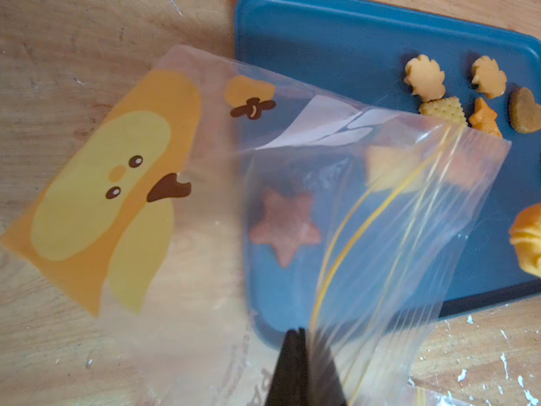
closest to lens, the dark blue rectangular tray at (338, 48) or the surface at (13, 344): the surface at (13, 344)
the surface at (138, 7) depth (from camera): 218 millimeters
measured depth of the surface at (55, 118): 201 millimeters
the surface at (131, 9) observed depth: 217 millimeters
